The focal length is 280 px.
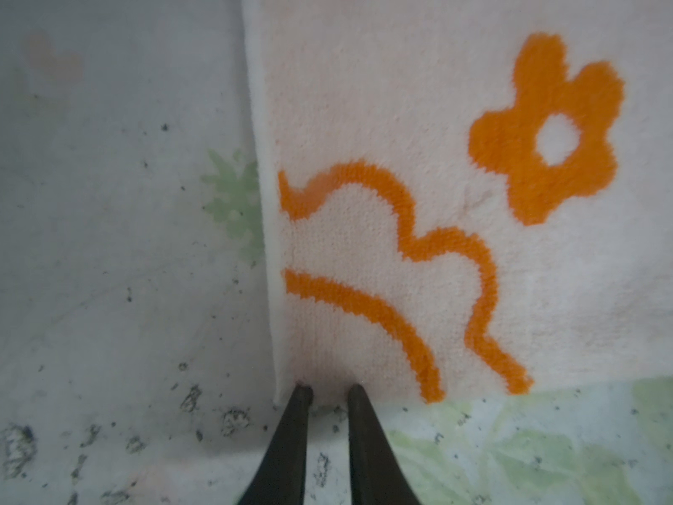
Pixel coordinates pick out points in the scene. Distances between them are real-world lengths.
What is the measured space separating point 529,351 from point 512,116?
7.1 cm

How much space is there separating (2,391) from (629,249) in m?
0.200

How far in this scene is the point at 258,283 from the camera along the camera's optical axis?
93mm

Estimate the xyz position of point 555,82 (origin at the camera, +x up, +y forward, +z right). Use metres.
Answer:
(0.044, 0.079, 0.061)

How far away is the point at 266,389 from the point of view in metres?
0.099

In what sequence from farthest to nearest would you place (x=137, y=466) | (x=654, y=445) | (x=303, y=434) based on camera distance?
(x=654, y=445) > (x=137, y=466) > (x=303, y=434)

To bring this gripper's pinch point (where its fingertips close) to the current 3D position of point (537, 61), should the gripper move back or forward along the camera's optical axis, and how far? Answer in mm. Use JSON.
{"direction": "back", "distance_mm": 18}

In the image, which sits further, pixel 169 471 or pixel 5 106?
pixel 169 471

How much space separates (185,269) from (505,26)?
4.51 inches

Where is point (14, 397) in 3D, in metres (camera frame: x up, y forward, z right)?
(-0.044, 0.090, -0.104)

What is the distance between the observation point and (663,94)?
82mm

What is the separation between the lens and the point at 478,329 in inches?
3.76

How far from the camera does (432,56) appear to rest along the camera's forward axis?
0.078 m

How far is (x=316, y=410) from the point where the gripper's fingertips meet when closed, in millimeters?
9

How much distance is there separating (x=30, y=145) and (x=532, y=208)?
14.9 centimetres

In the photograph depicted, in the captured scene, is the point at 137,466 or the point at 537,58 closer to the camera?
the point at 537,58

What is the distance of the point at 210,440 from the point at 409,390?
2.80 inches

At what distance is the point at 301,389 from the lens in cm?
9.2

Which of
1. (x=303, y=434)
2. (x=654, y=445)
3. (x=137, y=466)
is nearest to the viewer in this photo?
(x=303, y=434)

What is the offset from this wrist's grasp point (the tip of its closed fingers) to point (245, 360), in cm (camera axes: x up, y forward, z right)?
(1.4, 0.1, -2.8)

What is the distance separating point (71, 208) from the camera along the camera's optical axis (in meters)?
0.084

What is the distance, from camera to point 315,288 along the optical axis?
0.306ft

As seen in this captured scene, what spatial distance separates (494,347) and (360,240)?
0.057 metres

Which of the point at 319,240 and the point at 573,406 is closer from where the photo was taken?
the point at 319,240

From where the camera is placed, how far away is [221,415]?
0.323ft

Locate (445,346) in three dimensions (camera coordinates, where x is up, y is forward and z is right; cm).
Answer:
(-3.0, 9.7, 3.7)

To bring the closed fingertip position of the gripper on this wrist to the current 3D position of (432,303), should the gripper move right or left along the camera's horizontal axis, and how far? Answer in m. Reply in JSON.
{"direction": "right", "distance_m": 0.034}
